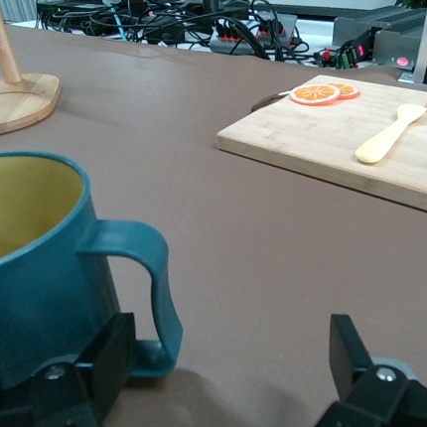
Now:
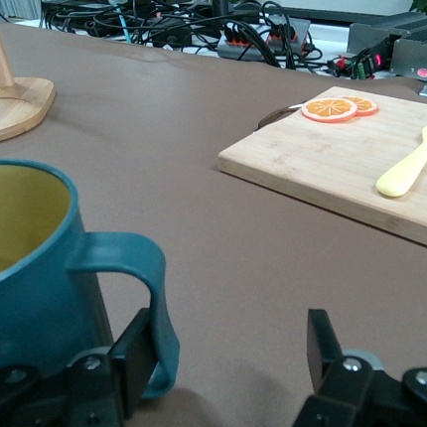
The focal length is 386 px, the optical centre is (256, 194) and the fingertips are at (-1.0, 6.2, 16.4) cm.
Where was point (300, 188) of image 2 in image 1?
[290, 159]
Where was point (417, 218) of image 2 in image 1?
[390, 179]
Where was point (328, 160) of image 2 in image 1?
[314, 136]
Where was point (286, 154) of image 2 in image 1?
[277, 132]
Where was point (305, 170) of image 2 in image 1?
[294, 144]
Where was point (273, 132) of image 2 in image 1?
[265, 115]
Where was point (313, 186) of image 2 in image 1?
[301, 157]
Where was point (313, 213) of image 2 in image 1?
[301, 180]
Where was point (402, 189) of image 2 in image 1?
[377, 156]
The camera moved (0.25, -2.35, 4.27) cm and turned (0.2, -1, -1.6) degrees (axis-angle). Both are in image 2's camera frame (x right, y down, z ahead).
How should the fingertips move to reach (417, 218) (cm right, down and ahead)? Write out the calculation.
Same point in image 1: (390, 179)
Lens distortion: small
With the camera's turn undone = (390, 179) rotated by (-0.2, 1, 1.6) degrees = (398, 184)
Parallax in y = 184 - 218 = -34 px
Pixels from centre = 184 - 194 = -10 px
Depth = (focal length * move down - pixels from centre * move ahead) / parallax = (386 * (-2.35) - (-10) * 4.27) / (-34) = (-907.1 - (-42.7)) / (-34) = -864.4 / (-34) = 25.4 cm
Right of the camera = (x - centre x) * depth / focal length = (417 - 256) * 25.4 / 386 = 10.6 cm
Down from the camera = (y - centre y) * depth / focal length = (218 - 194) * 25.4 / 386 = 1.6 cm
Offset = (right, down, depth) - fingertips = (10.6, 1.6, 25.4) - (-1.0, 6.2, 16.4) = (11.6, -4.6, 9.0) cm
Would closing now pinch that exact spot? no
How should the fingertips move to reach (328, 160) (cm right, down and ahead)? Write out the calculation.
Same point in image 1: (314, 136)
Lens distortion: small
With the camera's turn undone = (314, 136) rotated by (-0.2, 1, 1.6) degrees = (322, 139)
Parallax in y = 139 - 160 = -21 px
Pixels from centre = 139 - 194 = -55 px
Depth = (focal length * move down - pixels from centre * move ahead) / parallax = (386 * (-2.35) - (-55) * 4.27) / (-21) = (-907.1 - (-234.85)) / (-21) = -672.25 / (-21) = 32.0 cm
Right of the camera = (x - centre x) * depth / focal length = (328 - 256) * 32.0 / 386 = 6.0 cm
Down from the camera = (y - centre y) * depth / focal length = (160 - 194) * 32.0 / 386 = -2.8 cm
Offset = (right, down, depth) - fingertips = (6.0, -2.8, 32.0) - (-1.0, 6.2, 16.4) = (7.0, -9.0, 15.6) cm
Would closing now pinch that exact spot? no
